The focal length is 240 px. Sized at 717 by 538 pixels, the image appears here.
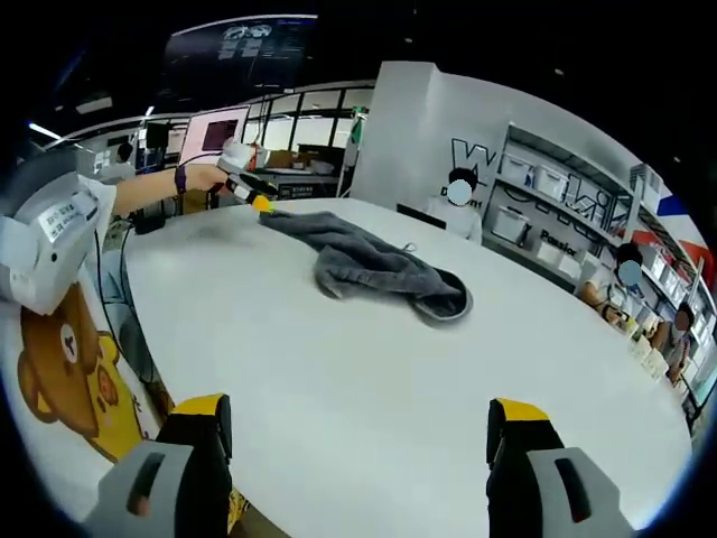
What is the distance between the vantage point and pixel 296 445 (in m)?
0.165

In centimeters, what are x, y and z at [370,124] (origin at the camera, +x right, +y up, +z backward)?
(12.3, 203.9, -244.6)

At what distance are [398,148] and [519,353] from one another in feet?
8.890

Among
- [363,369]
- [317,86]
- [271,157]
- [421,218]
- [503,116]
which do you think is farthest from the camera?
[317,86]

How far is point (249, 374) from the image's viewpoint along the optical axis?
216 millimetres

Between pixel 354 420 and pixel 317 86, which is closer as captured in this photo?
pixel 354 420

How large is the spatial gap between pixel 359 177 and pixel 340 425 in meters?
2.956

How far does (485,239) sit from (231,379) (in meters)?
2.359

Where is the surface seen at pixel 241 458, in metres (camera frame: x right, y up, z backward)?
(-0.098, -0.141, -0.138)

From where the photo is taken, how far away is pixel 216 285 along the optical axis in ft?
1.095

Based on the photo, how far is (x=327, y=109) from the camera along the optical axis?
10.793 feet

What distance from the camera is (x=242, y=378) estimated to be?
210 mm

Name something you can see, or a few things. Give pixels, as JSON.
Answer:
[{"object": "towel", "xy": [375, 269]}]

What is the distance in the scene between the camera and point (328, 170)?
8.692ft

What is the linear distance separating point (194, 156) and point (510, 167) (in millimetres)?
2268

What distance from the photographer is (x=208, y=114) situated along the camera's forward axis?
56.0cm

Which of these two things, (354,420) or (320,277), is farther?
(320,277)

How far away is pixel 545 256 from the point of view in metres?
1.707
